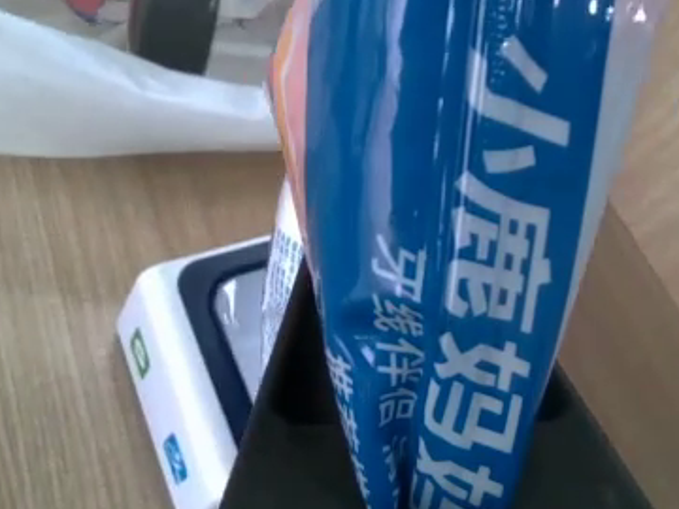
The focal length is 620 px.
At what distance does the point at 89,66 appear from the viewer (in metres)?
0.238

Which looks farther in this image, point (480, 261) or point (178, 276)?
point (178, 276)

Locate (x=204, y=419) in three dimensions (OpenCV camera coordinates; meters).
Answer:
(-0.046, 0.057, 0.211)

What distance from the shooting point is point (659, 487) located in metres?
0.348

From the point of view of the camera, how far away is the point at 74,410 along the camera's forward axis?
24.8 cm

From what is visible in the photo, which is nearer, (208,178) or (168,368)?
(168,368)

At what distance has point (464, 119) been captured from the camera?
51mm

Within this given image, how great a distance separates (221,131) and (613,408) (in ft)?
0.899

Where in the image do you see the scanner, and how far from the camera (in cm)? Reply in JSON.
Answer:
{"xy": [197, 385], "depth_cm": 21.6}

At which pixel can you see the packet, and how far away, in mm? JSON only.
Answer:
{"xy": [461, 197], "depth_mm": 53}

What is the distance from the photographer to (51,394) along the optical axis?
0.247 metres

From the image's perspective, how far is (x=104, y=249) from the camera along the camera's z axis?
28.9cm

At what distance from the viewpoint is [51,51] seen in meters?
0.232

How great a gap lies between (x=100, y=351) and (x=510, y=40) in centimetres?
25.1

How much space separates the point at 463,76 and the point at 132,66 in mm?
228

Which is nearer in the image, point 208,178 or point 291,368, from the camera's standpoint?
point 291,368

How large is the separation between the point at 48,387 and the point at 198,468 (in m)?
0.082

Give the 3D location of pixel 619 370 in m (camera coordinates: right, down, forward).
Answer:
(0.174, 0.072, 0.383)

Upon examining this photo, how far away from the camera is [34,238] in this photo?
0.914ft
